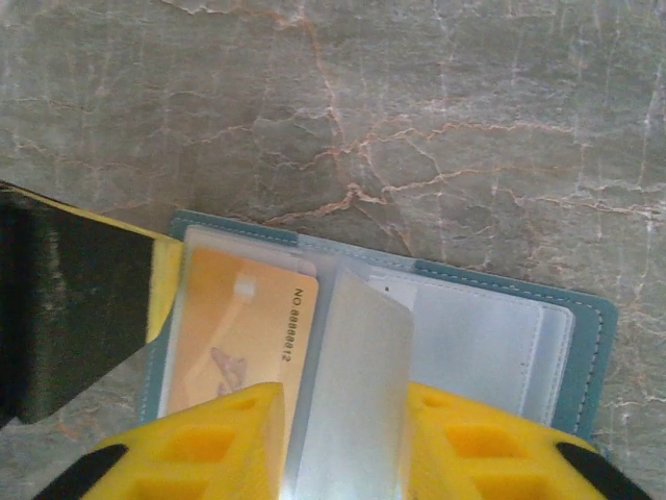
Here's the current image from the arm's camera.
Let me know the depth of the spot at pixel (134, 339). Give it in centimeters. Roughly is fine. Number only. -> 13
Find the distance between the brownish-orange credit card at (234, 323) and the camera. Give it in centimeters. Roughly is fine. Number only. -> 14
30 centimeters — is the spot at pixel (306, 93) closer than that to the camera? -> yes
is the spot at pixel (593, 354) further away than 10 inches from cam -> no
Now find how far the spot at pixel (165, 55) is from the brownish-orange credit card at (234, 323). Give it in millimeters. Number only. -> 112
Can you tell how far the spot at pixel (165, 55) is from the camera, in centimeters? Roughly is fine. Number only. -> 16
